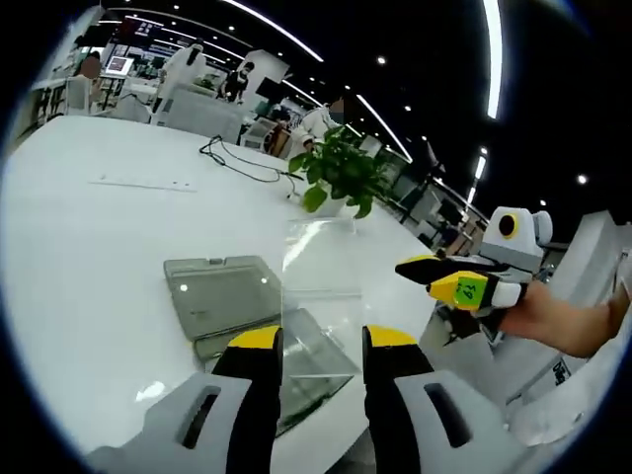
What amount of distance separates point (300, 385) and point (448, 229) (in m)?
5.455

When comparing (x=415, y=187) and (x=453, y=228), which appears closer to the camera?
(x=415, y=187)

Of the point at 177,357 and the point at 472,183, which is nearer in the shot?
the point at 177,357

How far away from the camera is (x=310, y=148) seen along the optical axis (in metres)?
1.417

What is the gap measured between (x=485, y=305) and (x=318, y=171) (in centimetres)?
60.3

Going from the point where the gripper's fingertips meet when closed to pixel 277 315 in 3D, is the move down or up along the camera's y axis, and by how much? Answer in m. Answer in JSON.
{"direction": "down", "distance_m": 0.039}

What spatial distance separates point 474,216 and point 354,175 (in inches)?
215.29

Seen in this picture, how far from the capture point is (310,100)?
15.434ft

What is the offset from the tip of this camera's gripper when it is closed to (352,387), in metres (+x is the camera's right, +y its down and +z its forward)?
(0.042, 0.159, 0.124)

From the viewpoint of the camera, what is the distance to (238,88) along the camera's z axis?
2.875m

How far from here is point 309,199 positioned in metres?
0.647

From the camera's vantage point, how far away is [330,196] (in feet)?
2.185

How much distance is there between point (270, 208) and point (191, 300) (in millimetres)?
411

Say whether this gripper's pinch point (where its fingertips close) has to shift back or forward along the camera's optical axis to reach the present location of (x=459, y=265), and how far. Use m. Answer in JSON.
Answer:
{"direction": "forward", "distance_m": 0.074}

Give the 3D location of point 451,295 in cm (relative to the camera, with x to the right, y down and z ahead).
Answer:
(8.8, 4.0, 11.6)

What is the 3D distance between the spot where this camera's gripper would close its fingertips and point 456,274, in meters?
0.097

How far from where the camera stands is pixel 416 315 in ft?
1.710

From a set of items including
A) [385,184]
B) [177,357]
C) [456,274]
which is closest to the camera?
[456,274]

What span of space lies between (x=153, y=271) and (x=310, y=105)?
5.782m

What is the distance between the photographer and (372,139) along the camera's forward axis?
5.104 metres

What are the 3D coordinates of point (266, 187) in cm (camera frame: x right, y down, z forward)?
(-19.3, -17.4, 70.6)

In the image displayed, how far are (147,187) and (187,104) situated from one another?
0.737m

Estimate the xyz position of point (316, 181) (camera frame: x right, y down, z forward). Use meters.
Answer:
(-0.013, -0.175, 0.648)

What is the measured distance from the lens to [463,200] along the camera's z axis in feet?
15.107

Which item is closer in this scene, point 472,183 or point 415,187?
point 415,187

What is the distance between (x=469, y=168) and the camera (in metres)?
3.950

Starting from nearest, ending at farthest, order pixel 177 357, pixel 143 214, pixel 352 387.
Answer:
1. pixel 177 357
2. pixel 352 387
3. pixel 143 214
